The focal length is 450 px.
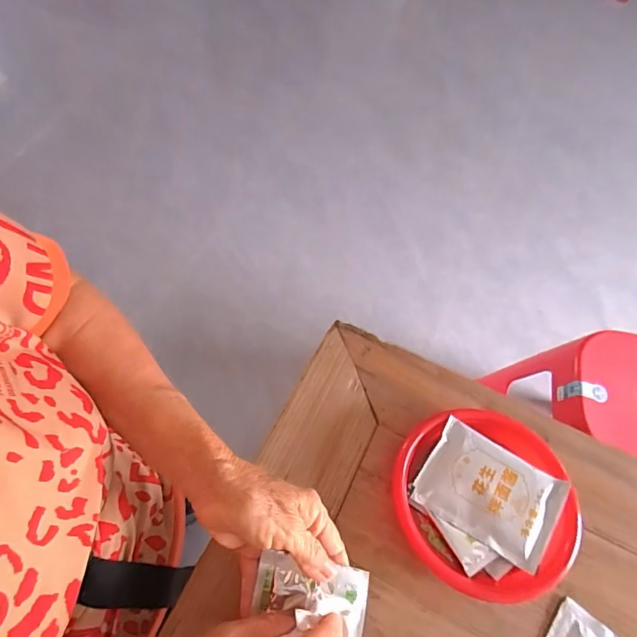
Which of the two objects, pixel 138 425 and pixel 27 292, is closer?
pixel 27 292

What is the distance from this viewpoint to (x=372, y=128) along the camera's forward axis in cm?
189.7

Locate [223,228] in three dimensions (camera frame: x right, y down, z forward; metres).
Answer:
(-0.328, -0.302, 1.500)

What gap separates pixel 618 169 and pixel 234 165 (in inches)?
58.08

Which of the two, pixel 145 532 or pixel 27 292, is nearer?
pixel 27 292

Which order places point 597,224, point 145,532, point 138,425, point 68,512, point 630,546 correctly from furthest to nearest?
point 597,224
point 630,546
point 145,532
point 138,425
point 68,512

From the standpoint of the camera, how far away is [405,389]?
1.431ft

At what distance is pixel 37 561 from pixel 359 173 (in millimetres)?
1748

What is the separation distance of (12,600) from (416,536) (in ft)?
0.926

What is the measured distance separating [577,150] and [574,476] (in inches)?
72.30

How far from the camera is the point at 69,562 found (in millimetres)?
260

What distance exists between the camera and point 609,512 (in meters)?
0.397

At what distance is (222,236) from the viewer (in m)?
1.495

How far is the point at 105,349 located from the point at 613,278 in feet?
5.508

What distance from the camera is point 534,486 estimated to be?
0.375m

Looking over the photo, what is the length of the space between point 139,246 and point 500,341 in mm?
1200

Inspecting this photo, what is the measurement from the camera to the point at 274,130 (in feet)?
6.115

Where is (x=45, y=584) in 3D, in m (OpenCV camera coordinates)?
(-0.160, 0.155, 0.243)

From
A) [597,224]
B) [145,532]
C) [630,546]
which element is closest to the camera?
[145,532]

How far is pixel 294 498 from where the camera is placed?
303 mm

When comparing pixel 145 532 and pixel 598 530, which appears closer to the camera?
pixel 145 532

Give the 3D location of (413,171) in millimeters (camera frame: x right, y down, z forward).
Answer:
(356, -568, 1808)

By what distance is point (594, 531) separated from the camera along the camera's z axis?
387 mm
